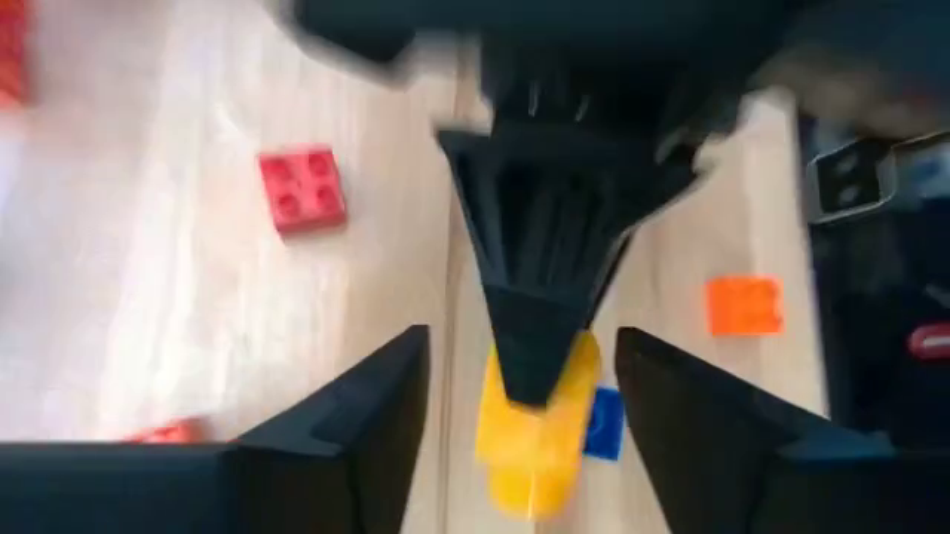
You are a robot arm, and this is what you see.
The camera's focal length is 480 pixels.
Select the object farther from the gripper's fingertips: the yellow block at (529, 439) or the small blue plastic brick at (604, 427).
small blue plastic brick

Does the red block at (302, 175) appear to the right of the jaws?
No

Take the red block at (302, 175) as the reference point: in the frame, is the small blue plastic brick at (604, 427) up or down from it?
down

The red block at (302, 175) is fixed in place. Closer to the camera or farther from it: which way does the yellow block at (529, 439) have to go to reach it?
farther

